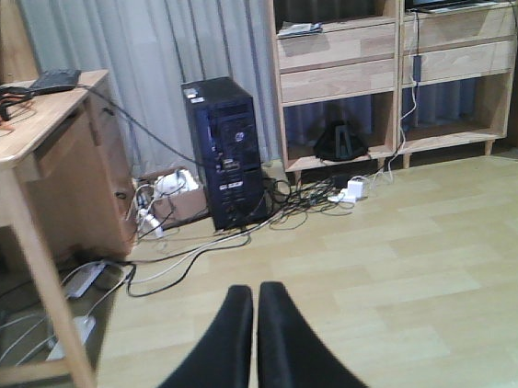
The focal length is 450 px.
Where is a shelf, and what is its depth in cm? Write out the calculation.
Pixel: (339, 83)
Edge pixels: (277, 88), (512, 78)
Size in the image = sqrt((512 - 277)^2 + (88 - 78)^2) = 235 px
Real size ≈ 119.5 cm
Distance = focal length * real size / size in the image = 450 * 119.5 / 235 = 228.8 cm
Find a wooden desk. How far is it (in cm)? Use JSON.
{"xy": [28, 139], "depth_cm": 112.2}
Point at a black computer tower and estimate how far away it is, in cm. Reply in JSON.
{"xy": [225, 151], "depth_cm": 192.5}
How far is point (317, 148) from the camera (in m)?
2.417
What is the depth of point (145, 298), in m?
1.700
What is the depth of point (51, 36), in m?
2.292
